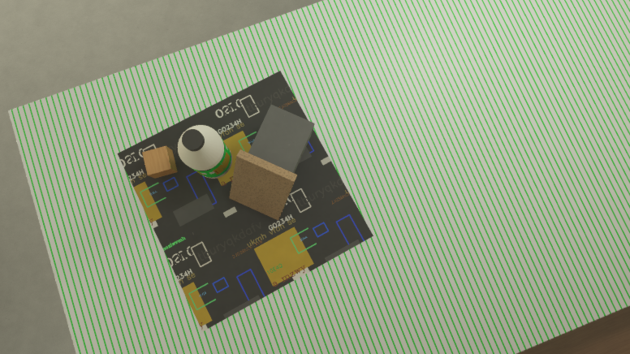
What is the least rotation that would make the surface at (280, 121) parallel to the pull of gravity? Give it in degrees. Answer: 90
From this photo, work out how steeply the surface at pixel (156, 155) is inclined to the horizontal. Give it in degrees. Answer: 0
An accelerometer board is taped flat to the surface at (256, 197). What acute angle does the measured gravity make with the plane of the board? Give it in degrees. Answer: 28
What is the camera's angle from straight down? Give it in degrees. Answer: 8
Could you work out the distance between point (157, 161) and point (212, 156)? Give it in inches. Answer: 6
